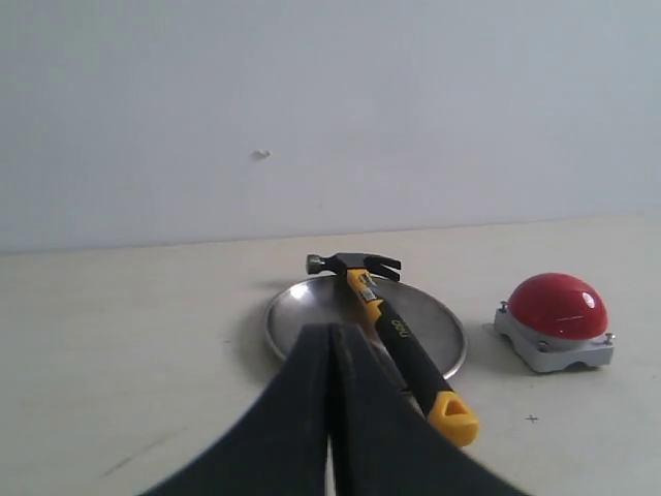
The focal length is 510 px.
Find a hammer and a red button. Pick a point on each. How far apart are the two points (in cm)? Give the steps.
Hammer: pixel (444, 408), depth: about 37.3 cm
Red button: pixel (556, 304), depth: about 48.2 cm
Gap in the image plane: about 14.3 cm
Depth gap = 48.2 - 37.3 = 10.9 cm
Total distance = sqrt(gap in the image plane^2 + depth gap^2) = sqrt(14.3^2 + 10.9^2) = 18.0 cm
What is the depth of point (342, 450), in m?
0.085
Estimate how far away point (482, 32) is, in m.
0.702
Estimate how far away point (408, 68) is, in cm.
69.1
